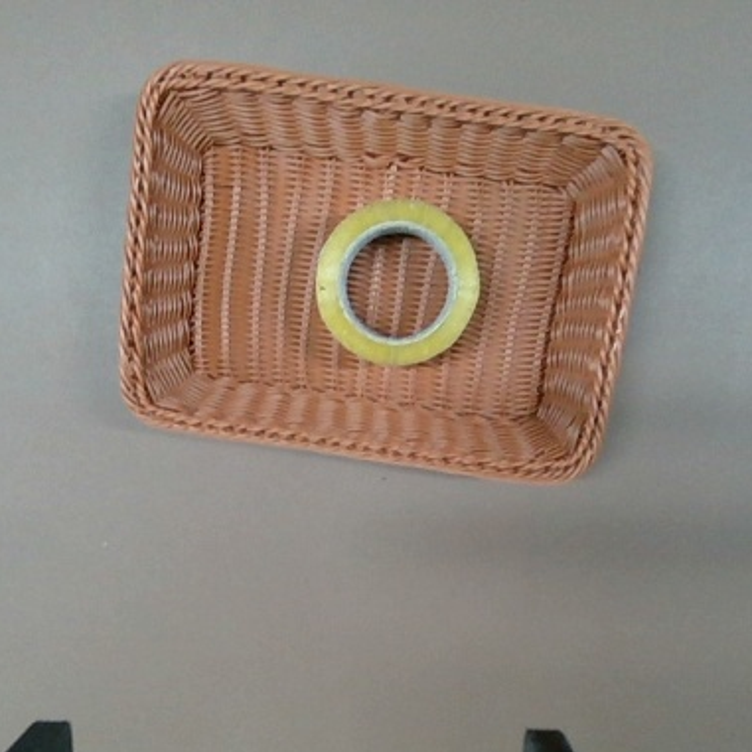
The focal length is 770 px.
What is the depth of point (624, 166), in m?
0.504
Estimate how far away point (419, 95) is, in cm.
49.9
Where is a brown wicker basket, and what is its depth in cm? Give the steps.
Location: (255, 158)
Endpoints: (129, 237), (626, 308)
Size in the image = √((626 − 129)² + (308 − 237)²) = 502 px
Actual size ≈ 34.3 cm
Distance = focal length × actual size ÷ size in the image = 770 × 34.3 ÷ 502 = 52.6 cm
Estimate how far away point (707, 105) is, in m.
0.542
